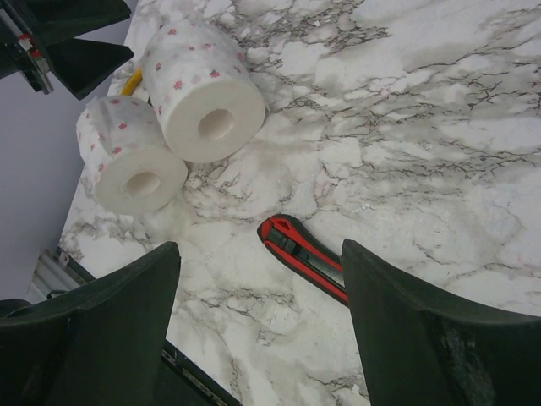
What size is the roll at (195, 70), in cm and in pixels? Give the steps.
Physical span ≈ 15.2 cm
Opposite edges: (177, 22), (228, 155)
Apparent span = √((228 − 177)² + (155 − 22)²) = 142 px
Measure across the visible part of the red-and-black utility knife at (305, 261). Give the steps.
Physical span ≈ 3.4 cm
Opposite edges: (296, 272), (322, 244)
Apparent span = √((322 − 296)² + (272 − 244)²) = 38 px
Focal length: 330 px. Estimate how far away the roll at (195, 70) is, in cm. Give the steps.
Depth = focal length × physical span / apparent span = 330 × 15.2 / 142 = 35.3 cm
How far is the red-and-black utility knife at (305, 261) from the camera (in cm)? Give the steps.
Depth = focal length × physical span / apparent span = 330 × 3.4 / 38 = 29.5 cm
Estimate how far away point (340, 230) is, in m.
0.296
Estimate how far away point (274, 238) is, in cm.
31.5
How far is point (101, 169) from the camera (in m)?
0.367
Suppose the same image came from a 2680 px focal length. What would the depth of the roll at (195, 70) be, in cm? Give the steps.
Depth = focal length × physical span / apparent span = 2680 × 15.2 / 142 = 286.9 cm
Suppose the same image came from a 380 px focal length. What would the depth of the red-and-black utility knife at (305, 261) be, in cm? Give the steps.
Depth = focal length × physical span / apparent span = 380 × 3.4 / 38 = 34.0 cm
